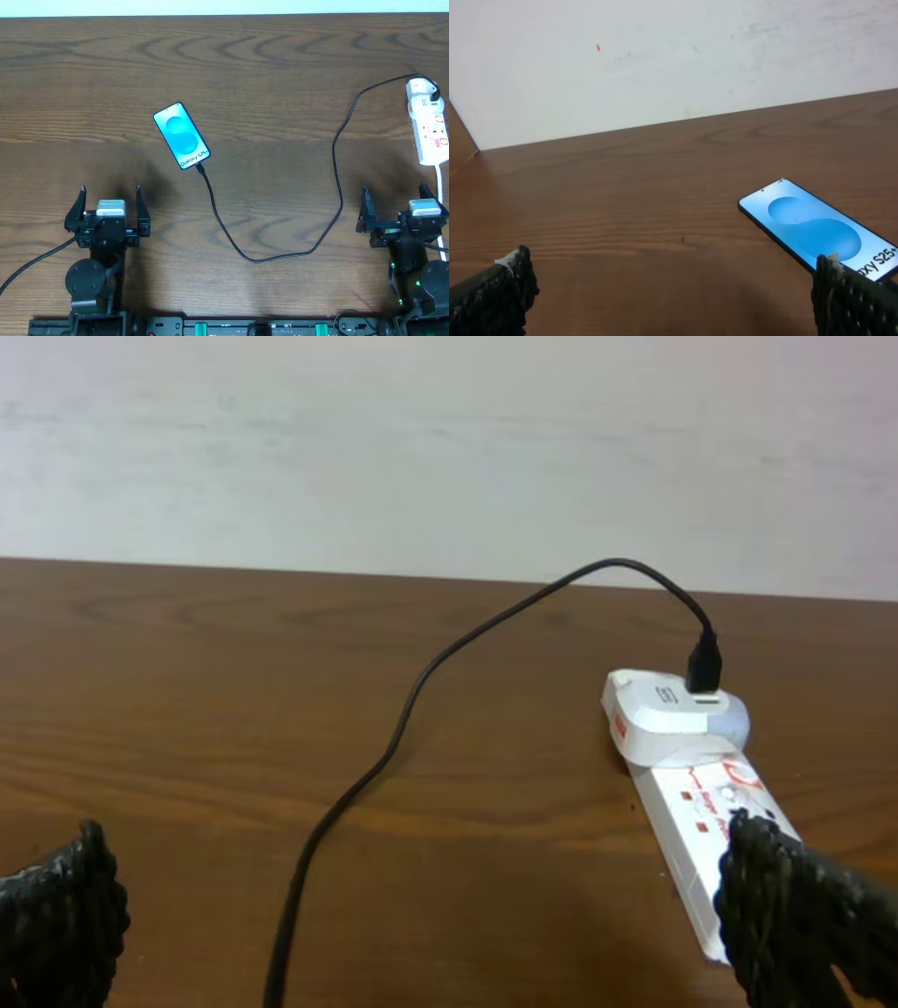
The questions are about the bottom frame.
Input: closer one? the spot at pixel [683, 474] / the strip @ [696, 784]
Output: strip @ [696, 784]
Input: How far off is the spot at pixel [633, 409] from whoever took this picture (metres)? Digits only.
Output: 0.543
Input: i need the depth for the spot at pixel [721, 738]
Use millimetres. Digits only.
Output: 334
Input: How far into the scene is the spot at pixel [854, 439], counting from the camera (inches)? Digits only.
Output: 22.1
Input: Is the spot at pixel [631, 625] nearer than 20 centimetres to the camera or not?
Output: No.
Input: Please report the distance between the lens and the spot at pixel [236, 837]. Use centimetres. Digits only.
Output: 30.8
